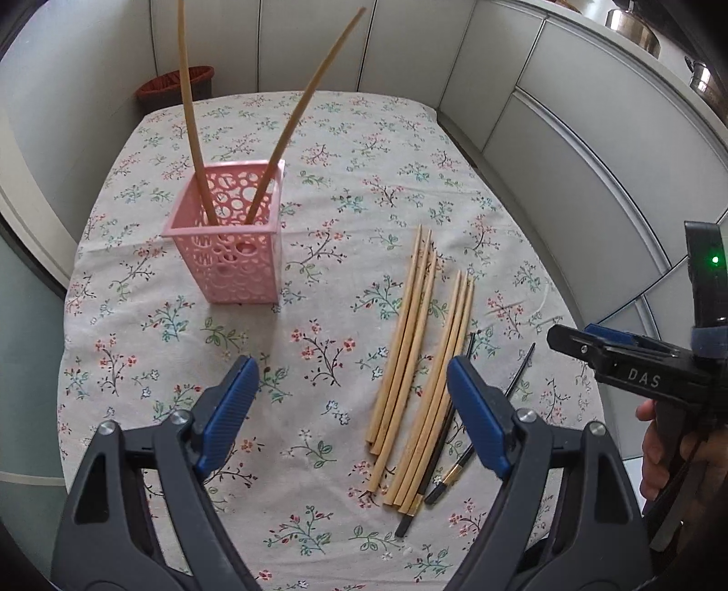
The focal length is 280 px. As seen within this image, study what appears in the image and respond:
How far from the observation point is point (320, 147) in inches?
14.32

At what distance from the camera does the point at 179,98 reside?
542 millimetres

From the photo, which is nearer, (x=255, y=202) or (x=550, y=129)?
(x=255, y=202)

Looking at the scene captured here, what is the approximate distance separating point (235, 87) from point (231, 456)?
1.129 metres

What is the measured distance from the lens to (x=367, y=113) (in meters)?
0.439

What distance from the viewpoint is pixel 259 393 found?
0.199m

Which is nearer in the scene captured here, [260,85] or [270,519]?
[270,519]

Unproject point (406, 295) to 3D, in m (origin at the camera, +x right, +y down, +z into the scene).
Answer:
(0.051, 0.008, 0.257)

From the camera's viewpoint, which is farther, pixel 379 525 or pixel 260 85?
pixel 260 85

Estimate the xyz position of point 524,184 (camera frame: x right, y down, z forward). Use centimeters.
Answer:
(56.1, -32.9, 73.7)

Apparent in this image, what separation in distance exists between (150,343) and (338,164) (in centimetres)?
30.7

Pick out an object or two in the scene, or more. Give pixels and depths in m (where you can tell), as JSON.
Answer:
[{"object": "table", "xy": [364, 150], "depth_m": 0.376}, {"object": "pink perforated holder", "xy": [230, 241], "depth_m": 0.164}, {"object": "red-lined bin", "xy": [175, 87]}]

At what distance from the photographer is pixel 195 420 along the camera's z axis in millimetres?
70

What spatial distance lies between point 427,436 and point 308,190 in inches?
11.23

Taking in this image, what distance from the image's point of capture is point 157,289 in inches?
8.84

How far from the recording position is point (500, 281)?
29.1 centimetres

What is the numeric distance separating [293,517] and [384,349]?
15.9cm

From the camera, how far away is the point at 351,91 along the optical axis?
93.9 cm
